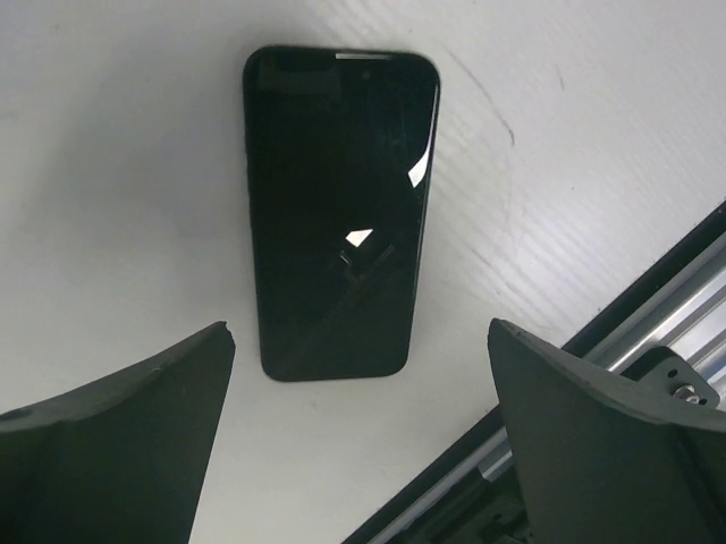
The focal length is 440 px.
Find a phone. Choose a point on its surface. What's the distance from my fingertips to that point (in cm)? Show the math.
Where the fingertips would meet: at (360, 330), depth ≈ 14.9 cm
Phone: at (342, 121), depth ≈ 16.4 cm
Ahead = object depth - fingertip depth = 16.4 - 14.9 = 1.5 cm
Right of the fingertips ≈ -0.7 cm
Down from the fingertips ≈ -7.5 cm
Total distance = sqrt(ahead^2 + right^2 + down^2) = sqrt(1.5^2 + (-0.7)^2 + (-7.5)^2) = 7.7 cm
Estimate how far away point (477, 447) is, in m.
0.269
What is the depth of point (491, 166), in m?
0.188
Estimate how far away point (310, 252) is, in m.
0.186
